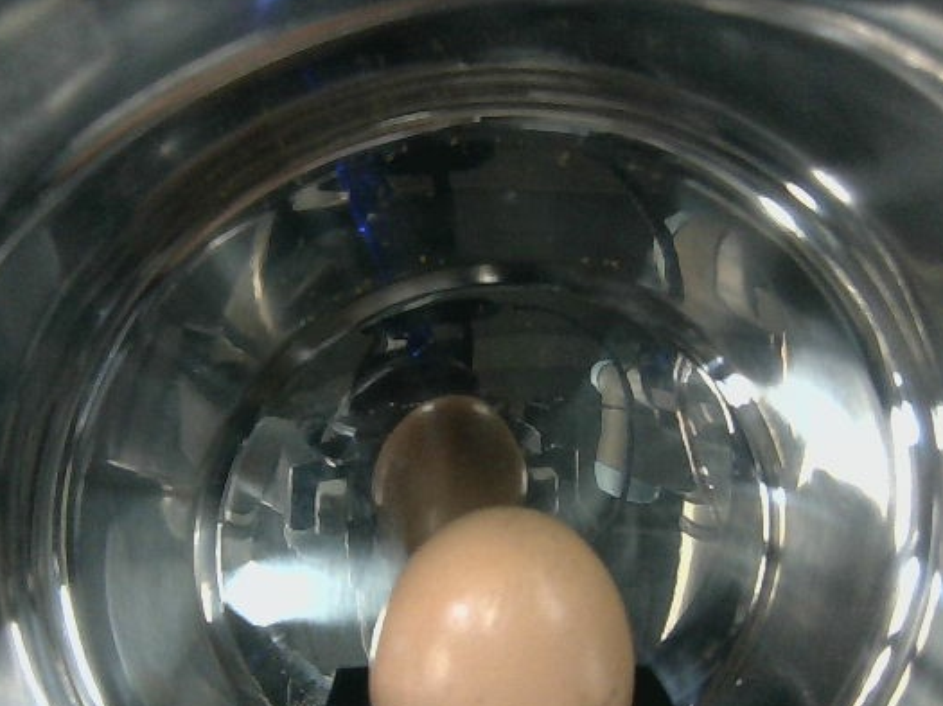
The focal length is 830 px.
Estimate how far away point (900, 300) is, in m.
0.157
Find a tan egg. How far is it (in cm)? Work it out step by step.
Position in the image: (503, 649)
Edge pixels: (370, 677), (633, 677)
Size in pixels = 633 - 370 = 263 px
Real size ~ 4.3 cm
Depth = focal length * real size / size in pixels = 830 * 4.3 / 263 = 13.6 cm
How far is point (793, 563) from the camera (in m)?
0.202
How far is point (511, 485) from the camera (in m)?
0.192
